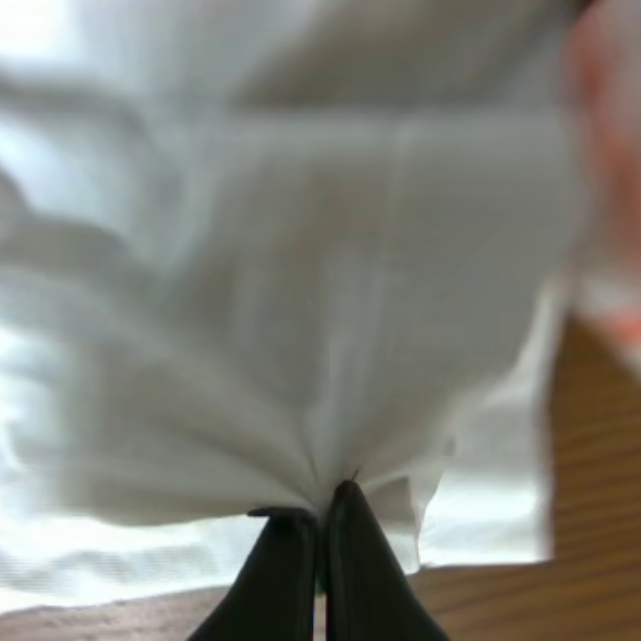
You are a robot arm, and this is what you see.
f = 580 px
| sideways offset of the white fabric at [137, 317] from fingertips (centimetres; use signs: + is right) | -4 |
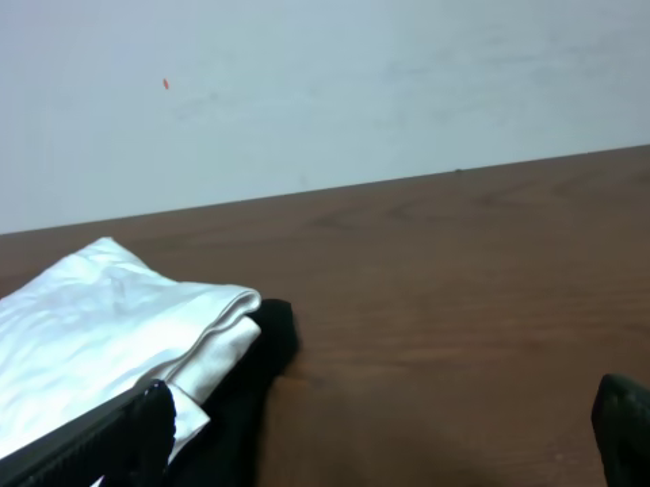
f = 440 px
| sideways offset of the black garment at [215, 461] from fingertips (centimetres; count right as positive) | -8 |
